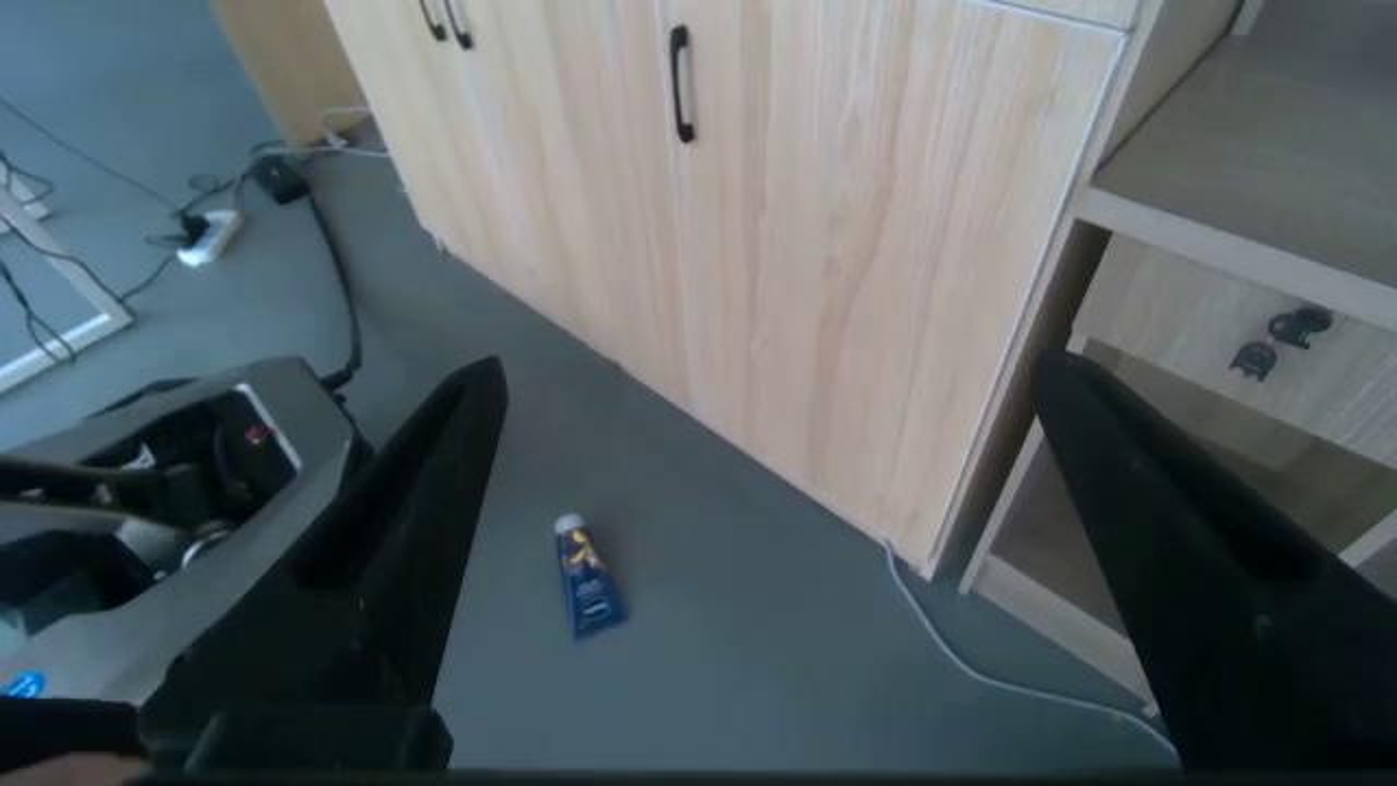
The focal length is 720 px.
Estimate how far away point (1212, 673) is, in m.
0.084
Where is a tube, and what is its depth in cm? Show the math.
Pixel: (590, 579)
Edge pixels: (564, 515), (602, 629)
Size in the image = √((602 - 564)² + (629 - 515)²) = 120 px
Real size ≈ 18.3 cm
Distance from the camera = focal length · real size / size in the image = 720 · 18.3 / 120 = 109.8 cm
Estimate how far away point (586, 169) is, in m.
0.971
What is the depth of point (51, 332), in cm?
140.3
